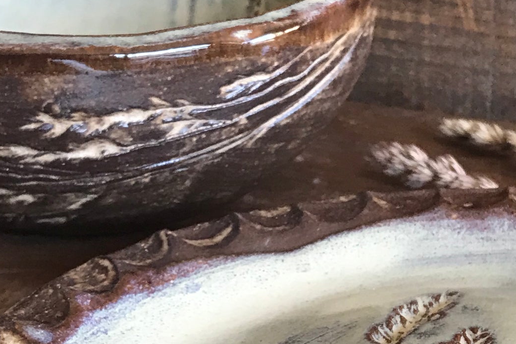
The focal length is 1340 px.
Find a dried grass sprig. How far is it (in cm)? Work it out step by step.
Position in the image: (425, 168)
Edges: (372, 153), (497, 187)
Apparent size = sqrt((497 - 372)^2 + (187 - 153)^2) = 130 px
Physical size ≈ 4.0 cm
Depth = focal length * physical size / apparent size = 1340 * 4.0 / 130 = 41.2 cm
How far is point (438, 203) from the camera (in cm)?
34.8
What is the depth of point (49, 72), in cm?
31.9
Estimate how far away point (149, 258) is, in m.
0.329
